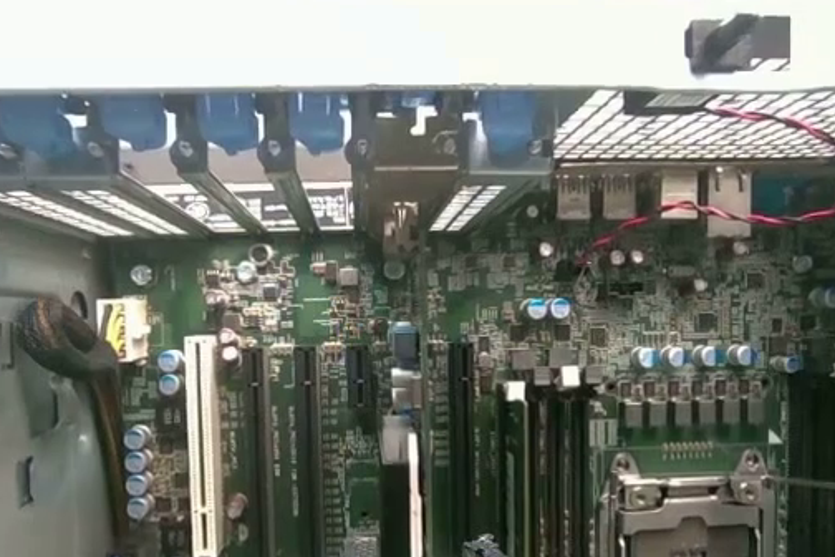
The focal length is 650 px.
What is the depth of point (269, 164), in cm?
15.3
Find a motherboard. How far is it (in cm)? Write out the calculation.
Position in the image: (545, 392)
Edges: (130, 514), (791, 416)
Size in pixels = sqrt((791 - 130)^2 + (514 - 416)^2) = 668 px
Real size: about 27.4 cm
Depth = focal length * real size / size in pixels = 650 * 27.4 / 668 = 26.7 cm
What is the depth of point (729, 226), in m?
0.238
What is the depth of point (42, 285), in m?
0.213
